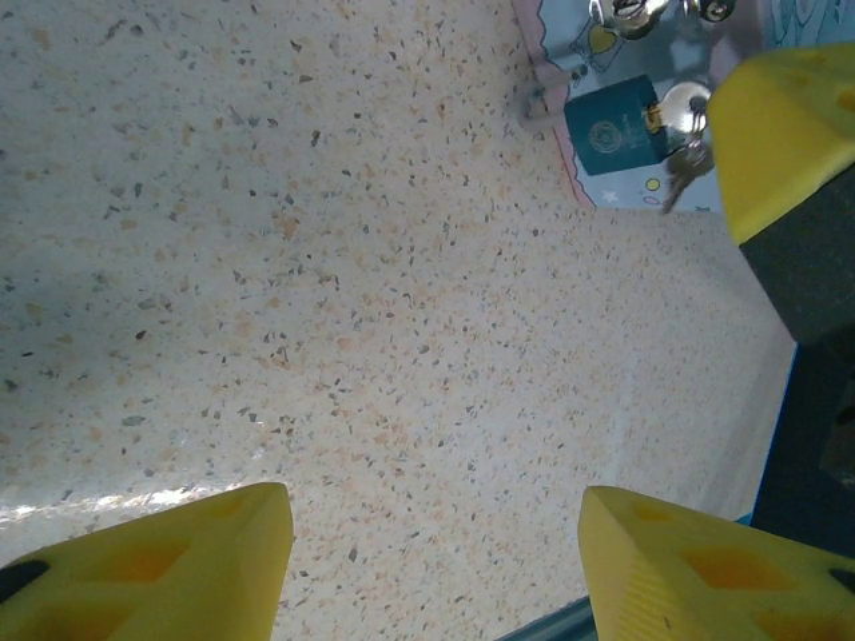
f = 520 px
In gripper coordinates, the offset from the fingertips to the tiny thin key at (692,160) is 8 centimetres right, 4 centimetres up and 10 centimetres forward.
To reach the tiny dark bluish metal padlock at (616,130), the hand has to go right.
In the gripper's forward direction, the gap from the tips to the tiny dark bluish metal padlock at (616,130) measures 10 centimetres.
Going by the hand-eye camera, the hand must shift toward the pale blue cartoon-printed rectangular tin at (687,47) up.
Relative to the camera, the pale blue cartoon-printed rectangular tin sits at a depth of 15 centimetres.
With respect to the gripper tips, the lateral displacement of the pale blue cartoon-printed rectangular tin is 7 centimetres right.
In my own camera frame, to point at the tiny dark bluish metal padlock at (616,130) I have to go up.
